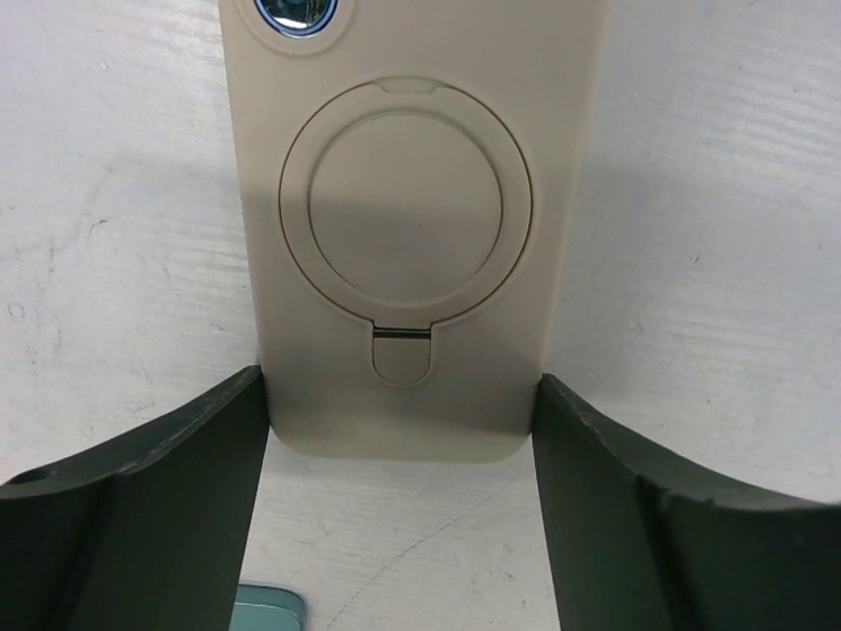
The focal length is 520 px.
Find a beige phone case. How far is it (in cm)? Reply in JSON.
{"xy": [408, 224], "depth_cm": 11.6}
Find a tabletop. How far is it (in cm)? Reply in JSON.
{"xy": [105, 199], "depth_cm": 12.8}
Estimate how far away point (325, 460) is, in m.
0.167
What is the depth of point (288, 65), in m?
0.101
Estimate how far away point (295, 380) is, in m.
0.137
